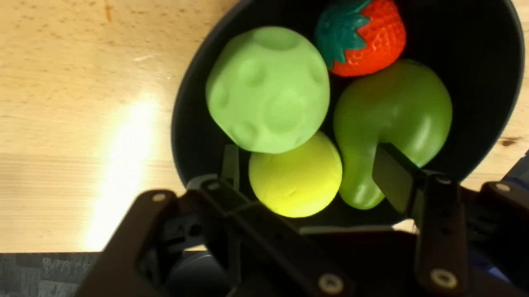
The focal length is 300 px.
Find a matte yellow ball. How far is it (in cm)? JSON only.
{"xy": [295, 179], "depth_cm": 16.5}
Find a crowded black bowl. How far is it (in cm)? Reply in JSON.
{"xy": [475, 49], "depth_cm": 15.8}
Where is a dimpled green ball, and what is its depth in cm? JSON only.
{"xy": [268, 88], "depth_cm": 13.0}
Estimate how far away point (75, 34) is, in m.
0.167
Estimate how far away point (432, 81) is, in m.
0.157
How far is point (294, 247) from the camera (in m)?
0.076
